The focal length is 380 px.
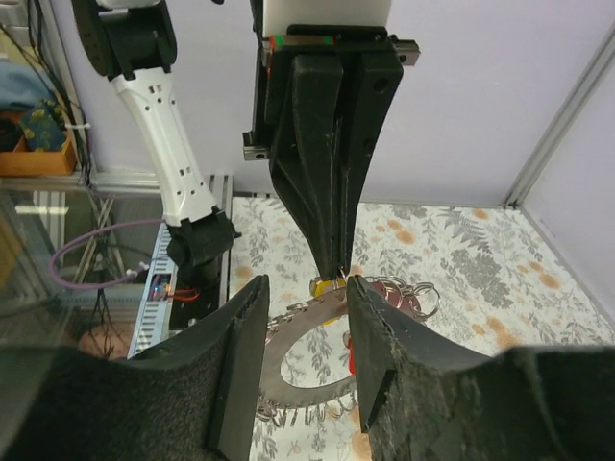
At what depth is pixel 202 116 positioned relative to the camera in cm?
74.9

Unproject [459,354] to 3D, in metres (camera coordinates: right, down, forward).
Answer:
(0.029, 0.023, 0.072)

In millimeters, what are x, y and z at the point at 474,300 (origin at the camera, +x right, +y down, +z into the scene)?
(301, 121, 691)

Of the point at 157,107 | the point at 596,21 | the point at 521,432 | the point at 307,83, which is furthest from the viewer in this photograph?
the point at 596,21

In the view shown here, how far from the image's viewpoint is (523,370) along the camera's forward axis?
33 mm

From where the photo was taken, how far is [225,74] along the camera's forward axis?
2.290ft

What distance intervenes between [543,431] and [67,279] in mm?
700

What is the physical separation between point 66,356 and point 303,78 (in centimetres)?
15.4

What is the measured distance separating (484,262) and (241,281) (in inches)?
19.48

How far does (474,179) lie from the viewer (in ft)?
3.090

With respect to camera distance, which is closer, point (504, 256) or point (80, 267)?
point (80, 267)

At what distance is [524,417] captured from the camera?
1.30 inches

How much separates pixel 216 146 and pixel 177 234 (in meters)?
0.340

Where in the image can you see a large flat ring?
(272, 362)

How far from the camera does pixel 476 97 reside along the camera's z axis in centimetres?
78.8

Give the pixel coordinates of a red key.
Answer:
(351, 361)

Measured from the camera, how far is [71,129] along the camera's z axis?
0.712 metres

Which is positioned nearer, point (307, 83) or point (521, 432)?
point (521, 432)

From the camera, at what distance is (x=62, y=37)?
61.7 centimetres
